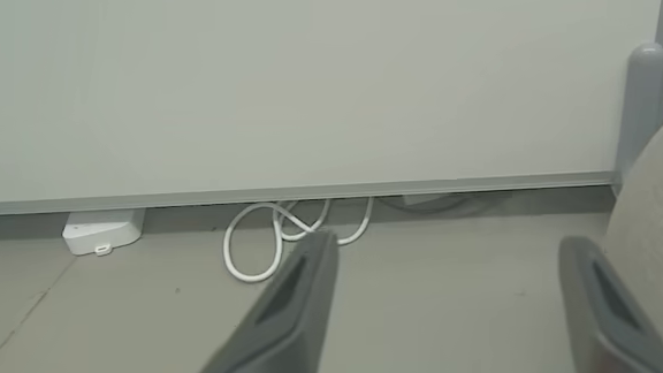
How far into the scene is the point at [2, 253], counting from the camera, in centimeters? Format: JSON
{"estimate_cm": 89.1}

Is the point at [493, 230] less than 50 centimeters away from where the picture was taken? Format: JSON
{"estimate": false}

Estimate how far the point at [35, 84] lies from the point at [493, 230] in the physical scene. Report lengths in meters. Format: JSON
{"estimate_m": 0.564}

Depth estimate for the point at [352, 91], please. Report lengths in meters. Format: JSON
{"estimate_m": 0.644}

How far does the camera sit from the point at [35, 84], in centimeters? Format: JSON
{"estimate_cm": 72.1}

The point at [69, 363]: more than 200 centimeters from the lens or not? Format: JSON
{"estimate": false}

